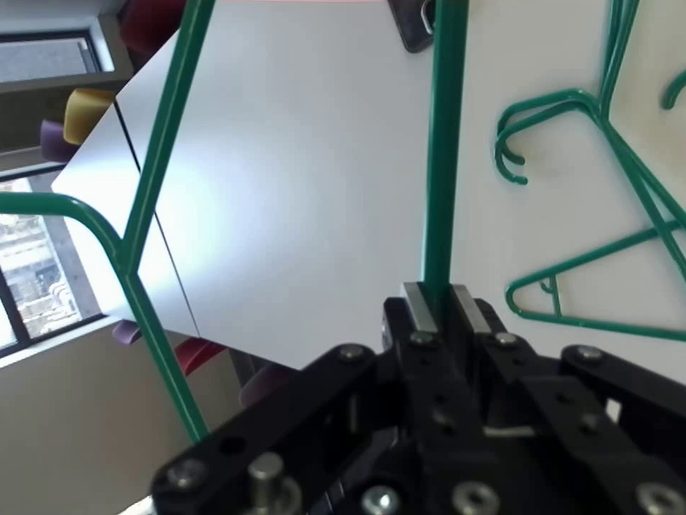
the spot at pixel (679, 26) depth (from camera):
372 mm.
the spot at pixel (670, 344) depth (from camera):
456 mm.
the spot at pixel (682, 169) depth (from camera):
401 mm.
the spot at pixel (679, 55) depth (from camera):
377 mm.
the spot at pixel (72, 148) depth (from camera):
2169 mm.
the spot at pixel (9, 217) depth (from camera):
2992 mm.
